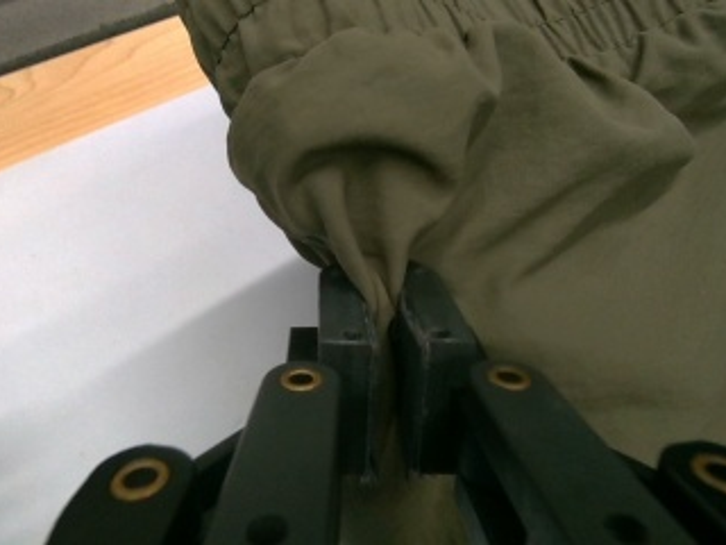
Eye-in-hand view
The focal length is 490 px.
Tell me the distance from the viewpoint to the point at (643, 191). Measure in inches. 5.2 in
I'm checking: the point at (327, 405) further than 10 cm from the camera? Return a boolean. false
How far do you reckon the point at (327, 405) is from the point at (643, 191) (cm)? 10.8 cm
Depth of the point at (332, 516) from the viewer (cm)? 5.0 cm
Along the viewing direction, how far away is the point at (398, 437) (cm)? 8.8 cm
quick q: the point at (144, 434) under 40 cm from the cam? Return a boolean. true
